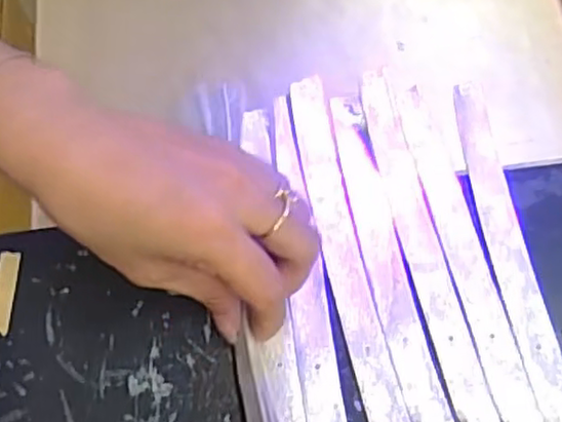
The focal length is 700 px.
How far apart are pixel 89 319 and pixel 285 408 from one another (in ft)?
0.347

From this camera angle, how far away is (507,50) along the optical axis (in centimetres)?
43.9

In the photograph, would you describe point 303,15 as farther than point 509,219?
Yes

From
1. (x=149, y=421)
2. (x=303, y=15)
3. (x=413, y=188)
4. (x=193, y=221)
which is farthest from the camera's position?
(x=303, y=15)

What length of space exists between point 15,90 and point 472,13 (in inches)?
11.78

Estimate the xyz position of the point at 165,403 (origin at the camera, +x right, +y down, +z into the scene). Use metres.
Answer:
(-0.054, 0.090, 0.328)

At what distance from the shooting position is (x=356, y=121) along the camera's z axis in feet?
1.267

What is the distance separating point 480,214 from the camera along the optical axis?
1.138 ft

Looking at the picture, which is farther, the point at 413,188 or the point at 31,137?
the point at 413,188

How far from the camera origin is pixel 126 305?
0.345m

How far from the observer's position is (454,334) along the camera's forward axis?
1.073 ft

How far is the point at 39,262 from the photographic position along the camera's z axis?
0.358 meters

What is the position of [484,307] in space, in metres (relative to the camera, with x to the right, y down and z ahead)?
(0.099, 0.047, 0.332)

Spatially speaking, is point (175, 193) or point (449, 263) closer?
point (175, 193)

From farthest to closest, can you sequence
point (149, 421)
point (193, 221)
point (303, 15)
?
point (303, 15)
point (149, 421)
point (193, 221)

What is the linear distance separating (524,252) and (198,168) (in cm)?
17.2

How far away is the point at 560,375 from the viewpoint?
1.038 feet

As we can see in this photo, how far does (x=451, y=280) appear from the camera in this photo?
0.338 m

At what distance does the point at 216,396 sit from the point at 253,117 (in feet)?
0.519

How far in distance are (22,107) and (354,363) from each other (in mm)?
183

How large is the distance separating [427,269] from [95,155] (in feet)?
0.546

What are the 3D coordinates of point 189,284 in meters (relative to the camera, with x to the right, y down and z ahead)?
(-0.039, 0.032, 0.302)

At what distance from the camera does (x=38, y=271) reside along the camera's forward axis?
1.170ft
